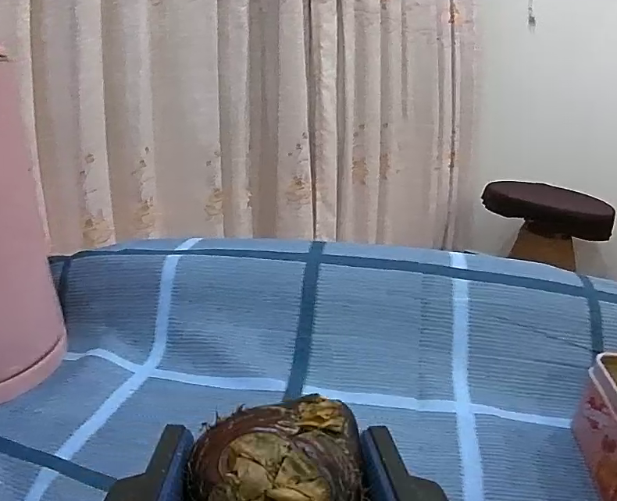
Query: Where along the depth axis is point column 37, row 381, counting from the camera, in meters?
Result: 0.282 m from the camera.
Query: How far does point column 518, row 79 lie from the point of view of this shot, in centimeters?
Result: The camera is 228.1 cm from point column 518, row 79.
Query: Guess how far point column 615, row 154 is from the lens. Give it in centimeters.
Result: Estimated at 207.0 cm.
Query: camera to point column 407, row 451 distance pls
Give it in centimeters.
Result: Its depth is about 23.5 cm.
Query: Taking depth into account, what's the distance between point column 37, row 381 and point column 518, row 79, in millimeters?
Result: It's about 2596 mm.
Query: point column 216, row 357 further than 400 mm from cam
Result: No
